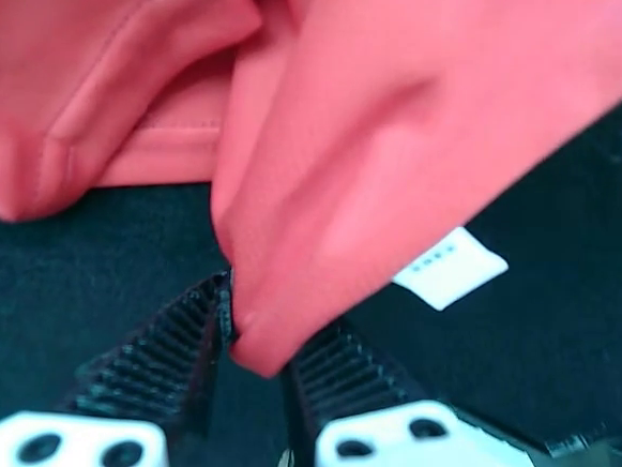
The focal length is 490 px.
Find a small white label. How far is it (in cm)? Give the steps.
Position in the image: (457, 264)
Endpoints: (420, 296), (484, 246)
Size in pixels = sqrt((484 - 420)^2 + (296 - 246)^2) = 81 px
True size: about 2.6 cm
Depth = focal length * true size / size in pixels = 490 * 2.6 / 81 = 15.7 cm
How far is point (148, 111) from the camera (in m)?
0.136
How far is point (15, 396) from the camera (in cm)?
17.7
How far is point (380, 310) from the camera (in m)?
0.162
